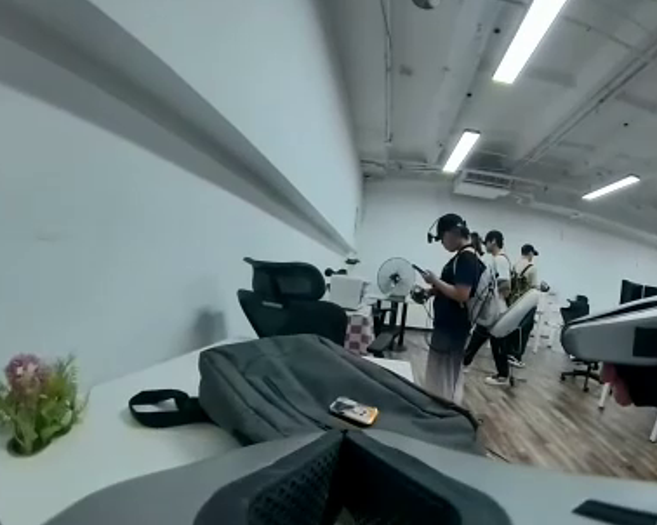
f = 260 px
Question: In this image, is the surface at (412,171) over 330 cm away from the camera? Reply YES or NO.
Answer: YES

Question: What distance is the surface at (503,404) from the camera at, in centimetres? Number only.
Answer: 184

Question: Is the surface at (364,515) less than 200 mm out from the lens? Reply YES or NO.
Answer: YES

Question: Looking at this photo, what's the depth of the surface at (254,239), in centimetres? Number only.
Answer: 141

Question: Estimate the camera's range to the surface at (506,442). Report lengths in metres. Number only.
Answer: 1.28

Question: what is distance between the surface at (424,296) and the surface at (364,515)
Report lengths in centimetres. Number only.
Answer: 187

